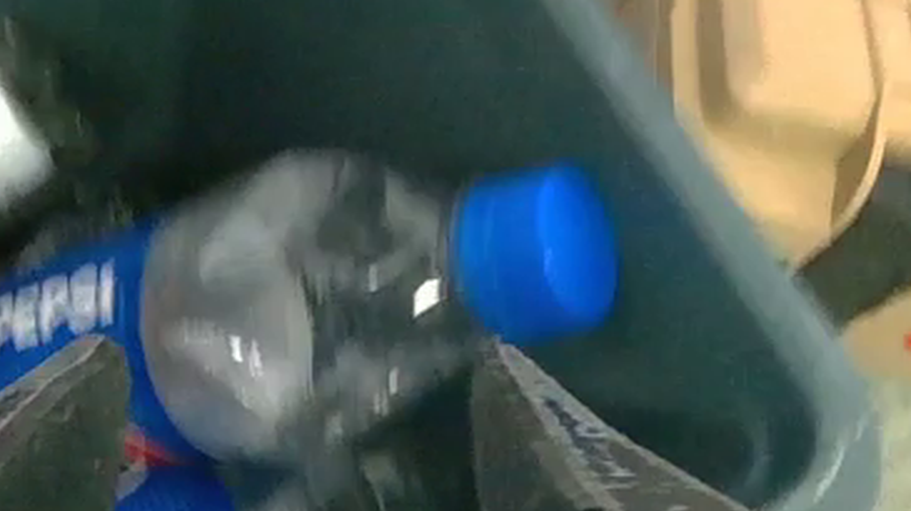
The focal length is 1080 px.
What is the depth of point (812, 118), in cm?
39.2
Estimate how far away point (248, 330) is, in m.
0.22
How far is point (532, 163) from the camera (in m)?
0.23
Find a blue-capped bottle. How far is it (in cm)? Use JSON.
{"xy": [295, 300], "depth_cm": 21.7}
